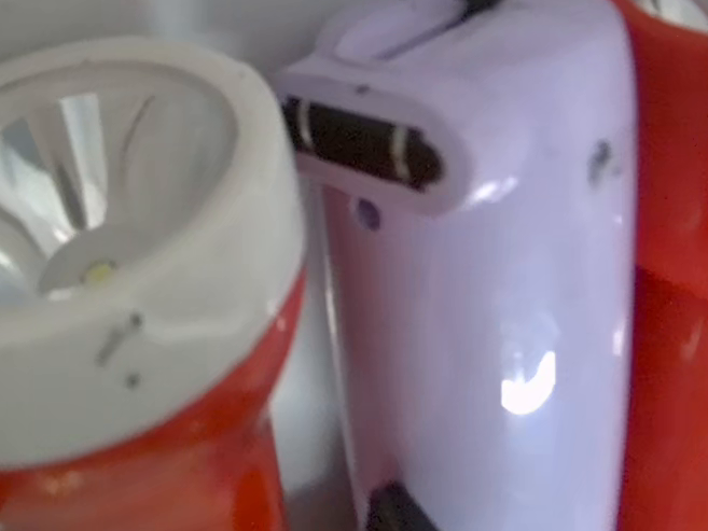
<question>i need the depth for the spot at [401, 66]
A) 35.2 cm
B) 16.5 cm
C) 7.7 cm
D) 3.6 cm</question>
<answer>C) 7.7 cm</answer>
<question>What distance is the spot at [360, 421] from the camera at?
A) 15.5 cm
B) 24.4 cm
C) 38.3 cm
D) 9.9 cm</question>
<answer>D) 9.9 cm</answer>
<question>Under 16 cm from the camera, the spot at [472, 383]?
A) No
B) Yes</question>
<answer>B) Yes</answer>
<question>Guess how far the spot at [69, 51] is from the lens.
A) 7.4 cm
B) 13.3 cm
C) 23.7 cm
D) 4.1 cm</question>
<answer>A) 7.4 cm</answer>
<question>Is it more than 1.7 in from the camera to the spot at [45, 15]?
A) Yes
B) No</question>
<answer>A) Yes</answer>
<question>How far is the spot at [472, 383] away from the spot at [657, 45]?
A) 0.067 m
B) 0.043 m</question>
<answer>B) 0.043 m</answer>
